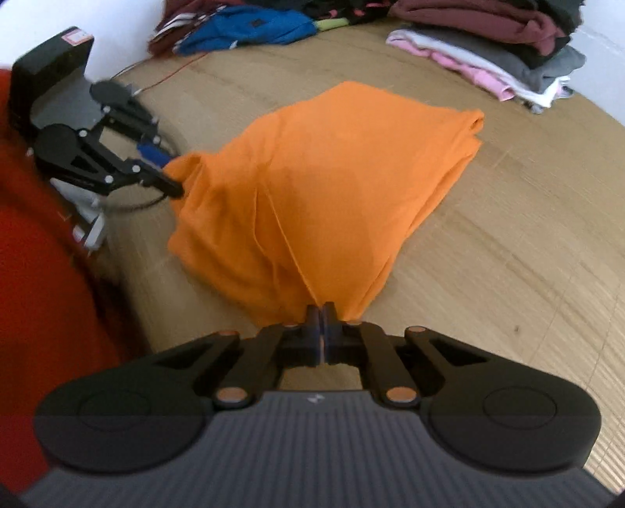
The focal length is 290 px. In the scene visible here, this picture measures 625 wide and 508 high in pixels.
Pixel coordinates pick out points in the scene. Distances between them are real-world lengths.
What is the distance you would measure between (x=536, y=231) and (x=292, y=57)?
0.532 metres

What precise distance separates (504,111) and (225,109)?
15.52 inches

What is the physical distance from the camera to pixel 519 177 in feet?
0.755

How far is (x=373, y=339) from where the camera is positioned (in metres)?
0.088

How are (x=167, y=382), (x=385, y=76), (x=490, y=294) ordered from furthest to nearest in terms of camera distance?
1. (x=385, y=76)
2. (x=490, y=294)
3. (x=167, y=382)

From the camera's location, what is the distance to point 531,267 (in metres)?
0.174

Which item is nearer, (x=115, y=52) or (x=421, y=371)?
(x=421, y=371)

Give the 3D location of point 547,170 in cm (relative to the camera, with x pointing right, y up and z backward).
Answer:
(24.4, 9.0, -23.4)

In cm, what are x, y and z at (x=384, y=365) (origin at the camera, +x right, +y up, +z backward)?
(1.6, -2.9, -7.0)

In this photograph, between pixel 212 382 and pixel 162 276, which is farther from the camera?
pixel 162 276

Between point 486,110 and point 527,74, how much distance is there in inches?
5.05

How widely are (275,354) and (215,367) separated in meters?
0.019

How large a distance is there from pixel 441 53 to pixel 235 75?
1.225 feet

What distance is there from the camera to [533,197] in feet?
0.701

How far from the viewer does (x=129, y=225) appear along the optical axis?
0.266 m

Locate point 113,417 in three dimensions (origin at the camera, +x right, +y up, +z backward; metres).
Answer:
(-0.044, -0.034, -0.043)

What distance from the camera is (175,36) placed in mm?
588

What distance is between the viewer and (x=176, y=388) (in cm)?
5.6

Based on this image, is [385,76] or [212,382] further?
[385,76]

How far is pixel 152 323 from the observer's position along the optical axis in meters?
0.198

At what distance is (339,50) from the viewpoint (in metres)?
0.492

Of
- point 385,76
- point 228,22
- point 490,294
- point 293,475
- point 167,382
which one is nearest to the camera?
point 293,475

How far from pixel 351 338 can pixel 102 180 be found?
220 millimetres
